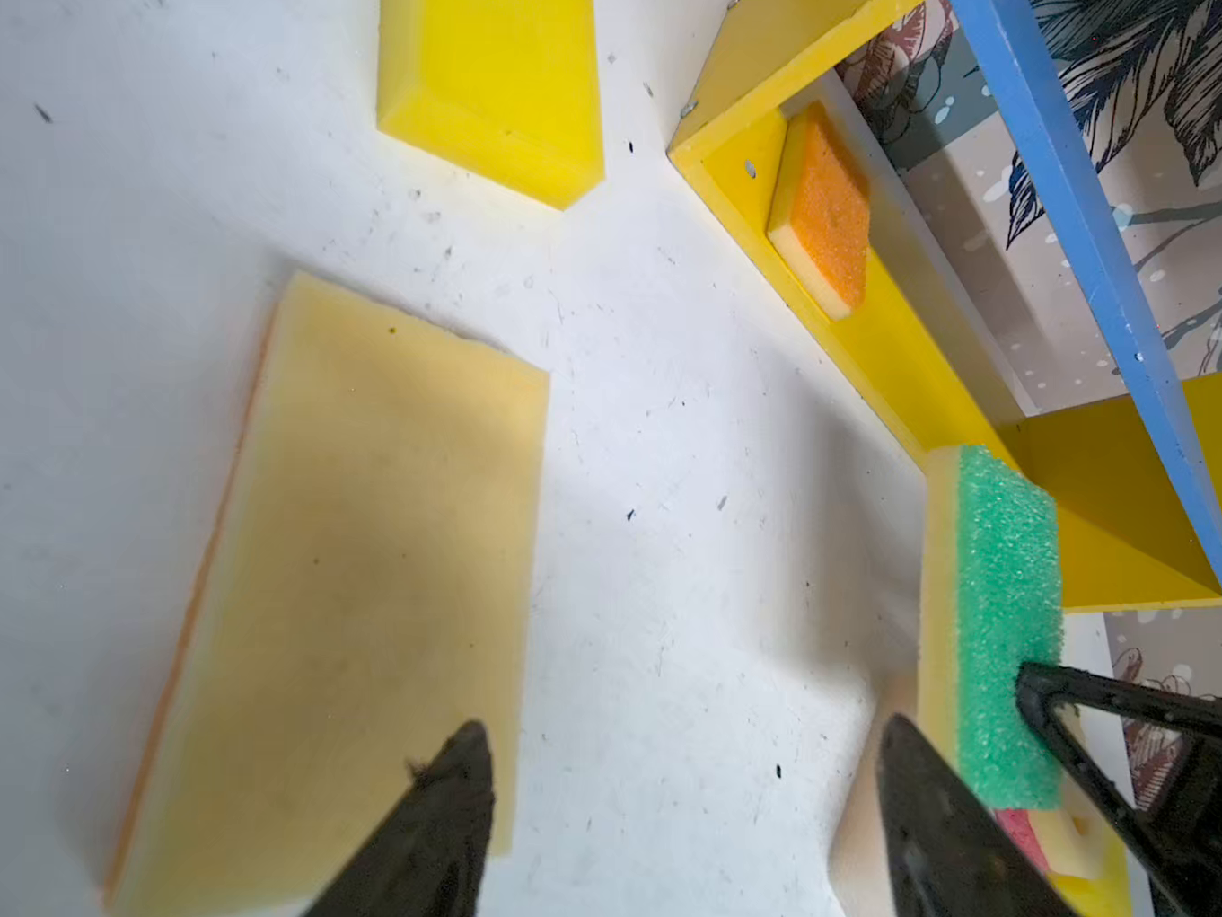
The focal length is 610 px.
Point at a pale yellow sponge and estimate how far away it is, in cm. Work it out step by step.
Pixel: (364, 582)
Opposite edges: (191, 597), (522, 694)
Apparent span = √((522 − 191)² + (694 − 597)²) = 345 px
Actual span ≈ 7.3 cm
Distance = focal length × actual span ÷ apparent span = 610 × 7.3 ÷ 345 = 12.9 cm
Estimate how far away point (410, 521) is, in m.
0.14
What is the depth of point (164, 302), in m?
0.14
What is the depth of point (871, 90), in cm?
57.1
